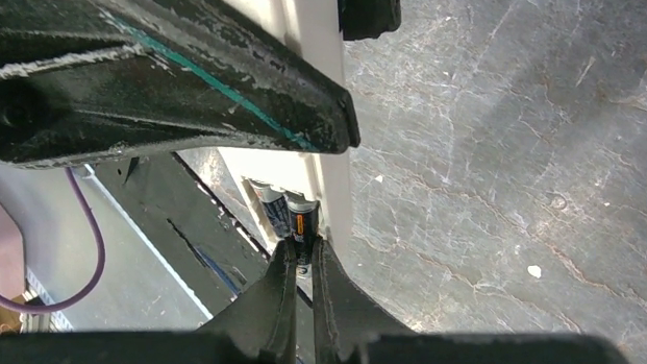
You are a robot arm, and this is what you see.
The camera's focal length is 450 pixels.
[request] Is the separation between the battery at column 271, row 197 and the tool tip below 14 millimetres? Answer yes or no.
[reply] no
